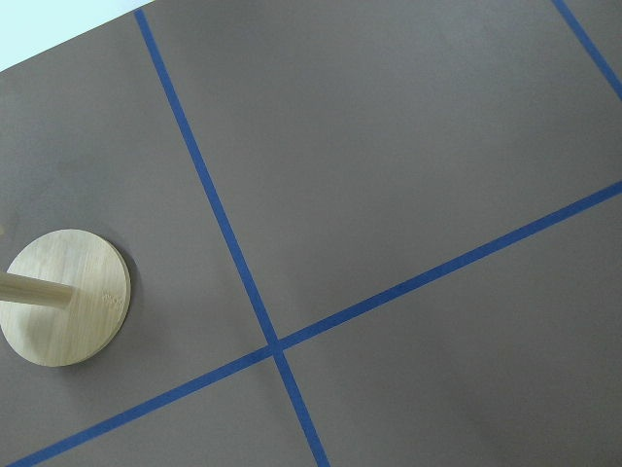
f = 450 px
Question: In this picture, how far from the camera is the spot at column 45, row 300? No need to be exact.
Answer: 39 centimetres

Question: What's the range from the camera to the spot at column 190, row 402? No need to be exact.
Answer: 40 centimetres

Question: How much distance separates the camera from the spot at column 547, row 107? No need to be exact.
Answer: 43 centimetres

Question: What's the 3D distance the spot at column 547, row 107 to the spot at column 14, row 382? No need to be exact.
Answer: 57 centimetres

Question: What's the z-distance of the spot at column 14, row 382 from the camera? No need to be exact.
Answer: 42 centimetres

Question: distance from the spot at column 115, row 412 to the spot at column 45, row 300? No need to be exact.
Answer: 12 centimetres

Question: Is it more than 70 centimetres from the camera to the spot at column 115, row 412?
Answer: No

Question: Need depth of the spot at column 585, row 17 from the camera. No need to be exact.
Answer: 45 centimetres

